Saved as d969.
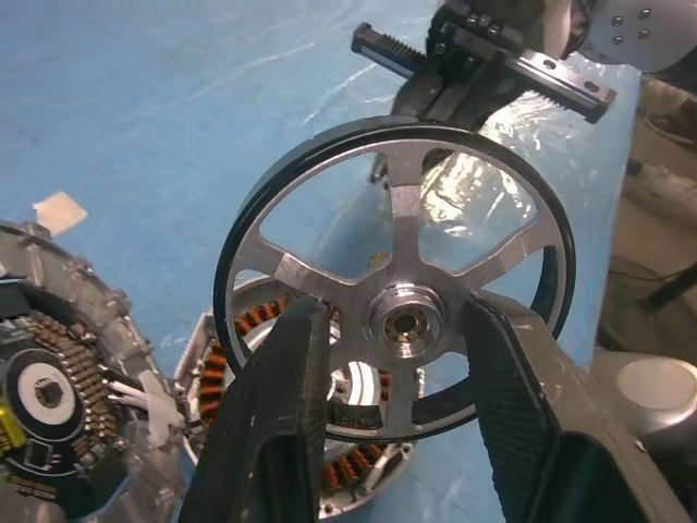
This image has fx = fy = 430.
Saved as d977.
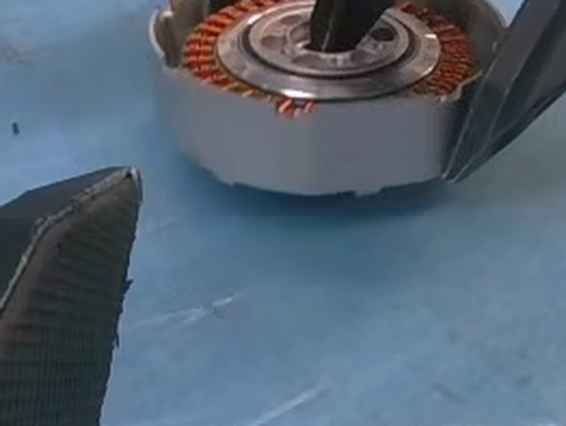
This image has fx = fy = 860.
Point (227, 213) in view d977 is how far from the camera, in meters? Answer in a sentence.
The z-distance from the camera to point (227, 213) in view d977 is 0.22m.
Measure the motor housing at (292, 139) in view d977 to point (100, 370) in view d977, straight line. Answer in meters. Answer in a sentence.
The motor housing at (292, 139) in view d977 and point (100, 370) in view d977 sit about 0.11m from each other.
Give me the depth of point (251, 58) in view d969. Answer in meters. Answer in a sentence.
From where the picture was taken, point (251, 58) in view d969 is about 0.37m away.
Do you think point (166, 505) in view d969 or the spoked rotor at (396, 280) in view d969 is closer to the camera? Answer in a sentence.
Between point (166, 505) in view d969 and the spoked rotor at (396, 280) in view d969, the one that comes first in depth is the spoked rotor at (396, 280) in view d969.
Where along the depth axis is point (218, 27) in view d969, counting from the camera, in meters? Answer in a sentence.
The camera sees point (218, 27) in view d969 at a depth of 0.39m.
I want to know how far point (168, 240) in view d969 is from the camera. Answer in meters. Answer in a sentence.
Along the camera's viewing axis, point (168, 240) in view d969 is 0.23m out.
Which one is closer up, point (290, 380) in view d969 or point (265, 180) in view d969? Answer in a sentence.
Between point (290, 380) in view d969 and point (265, 180) in view d969, the one closer to the camera is point (290, 380) in view d969.
